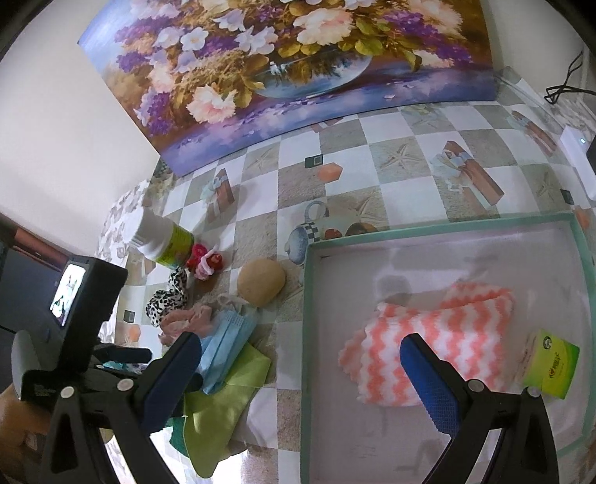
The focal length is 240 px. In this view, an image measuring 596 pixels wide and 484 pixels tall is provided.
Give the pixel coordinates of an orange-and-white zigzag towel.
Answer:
[431, 339]

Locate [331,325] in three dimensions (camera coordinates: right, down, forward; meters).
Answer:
(0.030, 0.073, 0.202)

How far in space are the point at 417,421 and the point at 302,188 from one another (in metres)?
0.27

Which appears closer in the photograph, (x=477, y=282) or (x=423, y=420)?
(x=423, y=420)

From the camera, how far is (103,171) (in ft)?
1.63

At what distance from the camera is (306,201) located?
27.4 centimetres

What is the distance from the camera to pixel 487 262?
16.7 cm

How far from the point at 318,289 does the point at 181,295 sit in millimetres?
162

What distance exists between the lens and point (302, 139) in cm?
32.7

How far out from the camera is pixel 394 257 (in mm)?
205

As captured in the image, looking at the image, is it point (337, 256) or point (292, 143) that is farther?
point (292, 143)

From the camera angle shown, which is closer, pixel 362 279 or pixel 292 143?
pixel 362 279

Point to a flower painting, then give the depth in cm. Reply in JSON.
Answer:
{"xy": [286, 65], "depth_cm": 26.4}

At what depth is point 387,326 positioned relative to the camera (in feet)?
0.48

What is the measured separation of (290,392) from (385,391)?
9.7 centimetres

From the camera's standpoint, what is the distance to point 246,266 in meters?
0.25

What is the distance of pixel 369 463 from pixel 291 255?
221 mm

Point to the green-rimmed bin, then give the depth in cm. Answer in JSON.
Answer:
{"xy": [305, 339], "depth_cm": 18.0}

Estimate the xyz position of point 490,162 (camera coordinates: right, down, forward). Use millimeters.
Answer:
(220, -98, 200)

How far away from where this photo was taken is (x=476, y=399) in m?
0.05
